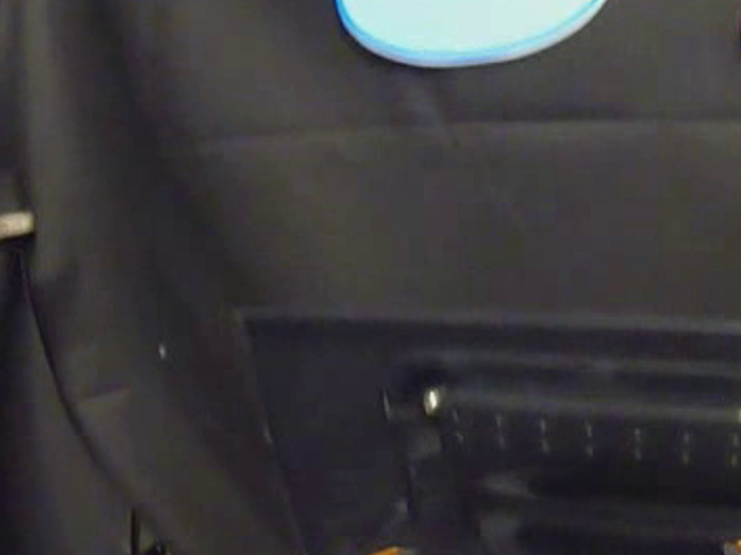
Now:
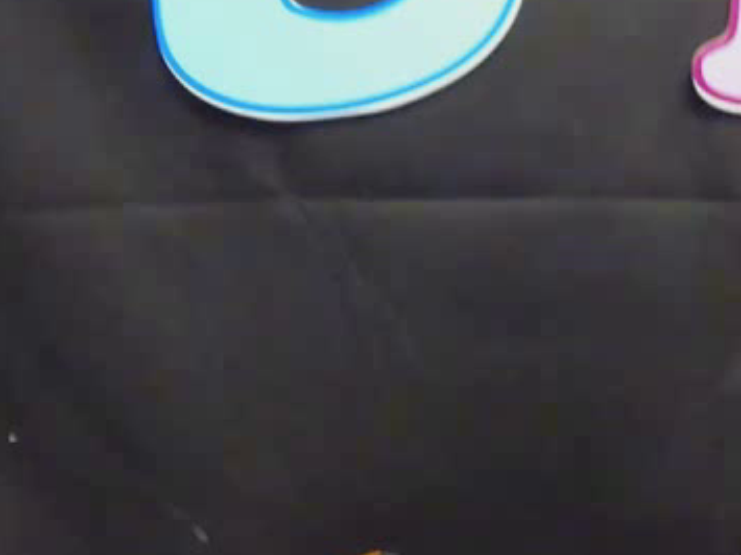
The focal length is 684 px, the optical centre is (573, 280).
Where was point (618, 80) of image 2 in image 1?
[689, 31]
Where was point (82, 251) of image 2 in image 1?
[261, 170]
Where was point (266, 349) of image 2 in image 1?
[414, 243]
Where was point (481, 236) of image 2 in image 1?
[588, 151]
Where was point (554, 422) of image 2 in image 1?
[643, 302]
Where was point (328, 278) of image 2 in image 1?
[469, 185]
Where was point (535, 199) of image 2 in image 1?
[629, 123]
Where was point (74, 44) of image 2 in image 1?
[259, 10]
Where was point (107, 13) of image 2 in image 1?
out of view
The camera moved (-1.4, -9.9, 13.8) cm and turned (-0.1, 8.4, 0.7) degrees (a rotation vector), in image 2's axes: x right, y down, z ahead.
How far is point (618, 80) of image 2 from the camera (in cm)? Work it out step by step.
Match in image 1: (689, 31)
Lens distortion: too large to triangulate
Depth ≈ 43.1 cm
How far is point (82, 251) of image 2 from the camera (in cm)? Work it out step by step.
Match in image 1: (261, 170)
Lens distortion: too large to triangulate
Depth ≈ 44.9 cm
